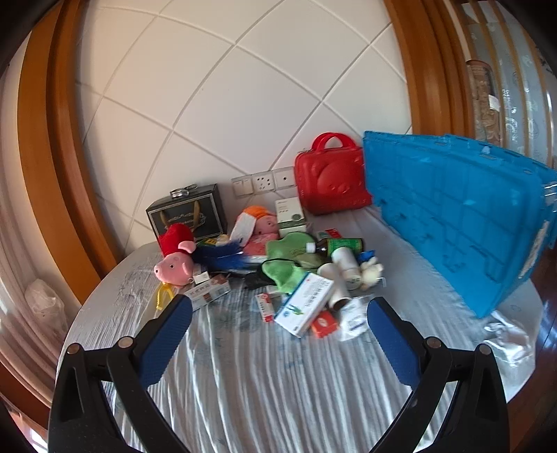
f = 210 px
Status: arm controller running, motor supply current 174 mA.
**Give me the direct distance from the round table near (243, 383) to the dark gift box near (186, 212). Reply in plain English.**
I get 57.7 centimeters.

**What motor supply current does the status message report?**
174 mA

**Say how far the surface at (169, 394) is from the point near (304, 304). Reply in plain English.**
Roughly 29.9 centimeters.

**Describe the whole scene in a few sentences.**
A pile of mixed items, including soft-looking pink and green things and several small packages, lies on a pale surface in front of a white panel with diagonal seams. A dark box and a red bag with a handle stand at the back, and a large blue bin is on the right. Two dark gripper fingers reach in from the bottom of the view.

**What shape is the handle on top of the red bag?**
It is a curved arch.

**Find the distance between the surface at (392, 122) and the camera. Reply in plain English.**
Roughly 76.3 centimeters.

